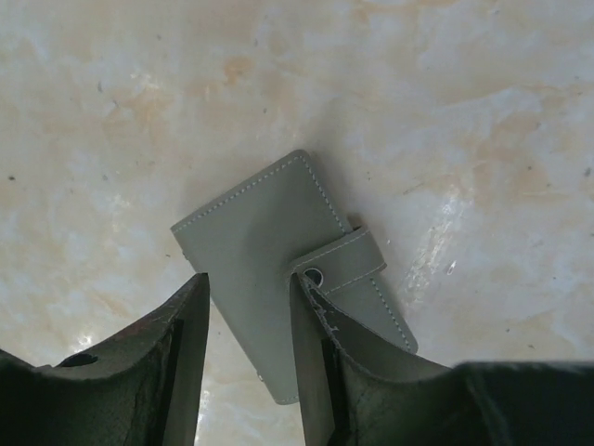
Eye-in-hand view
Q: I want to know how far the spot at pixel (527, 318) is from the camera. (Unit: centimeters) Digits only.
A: 19.3
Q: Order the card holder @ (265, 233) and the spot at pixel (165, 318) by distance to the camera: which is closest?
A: spot at pixel (165, 318)
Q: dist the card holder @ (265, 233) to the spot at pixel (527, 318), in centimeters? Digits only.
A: 12.6
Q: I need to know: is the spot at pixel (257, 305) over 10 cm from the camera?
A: Yes
